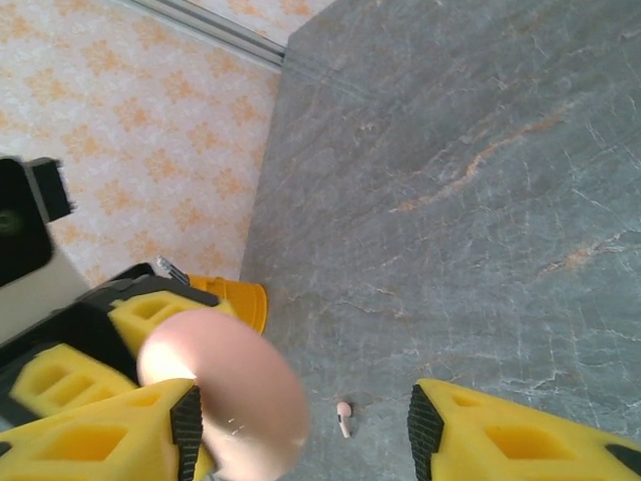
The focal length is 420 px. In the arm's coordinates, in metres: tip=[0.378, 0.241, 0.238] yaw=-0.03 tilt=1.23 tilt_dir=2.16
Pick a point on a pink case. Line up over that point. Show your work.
Pink case: pixel (230, 394)
Where the gripper would land: right of the picture
Offset right in the picture ≈ -0.009 m
Offset up in the picture ≈ 0.001 m
Picture right, in the arm's axes = (cos(yaw), sin(yaw)) = (cos(-0.03), sin(-0.03)) = (1.000, -0.030)
Picture up, in the arm's axes = (-sin(yaw), cos(yaw)) = (0.030, 1.000)
Move = offset right * picture right + offset up * picture up = -0.009 * (1.000, -0.030) + 0.001 * (0.030, 1.000) = (-0.009, 0.001) m
Goal = tip + move = (0.378, 0.241) + (-0.009, 0.001) = (0.369, 0.242) m
Distance to move = sqrt((-0.009)^2 + 0.001^2) = 0.009 m
Already lined up (within 0.02 m)? 0.009 < 0.02, so yes
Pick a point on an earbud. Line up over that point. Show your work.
Earbud: pixel (344, 419)
Where the gripper would land: right of the picture
Offset right in the picture ≈ -0.274 m
Offset up in the picture ≈ 0.002 m
Picture right, in the arm's axes = (cos(yaw), sin(yaw)) = (cos(-0.03), sin(-0.03)) = (1.000, -0.030)
Picture up, in the arm's axes = (-sin(yaw), cos(yaw)) = (0.030, 1.000)
Move = offset right * picture right + offset up * picture up = -0.274 * (1.000, -0.030) + 0.002 * (0.030, 1.000) = (-0.274, 0.010) m
Goal = tip + move = (0.378, 0.241) + (-0.274, 0.010) = (0.104, 0.251) m
Distance to move = sqrt((-0.274)^2 + 0.010^2) = 0.274 m
Already lined up (within 0.02 m)? 0.274 >= 0.02, so no
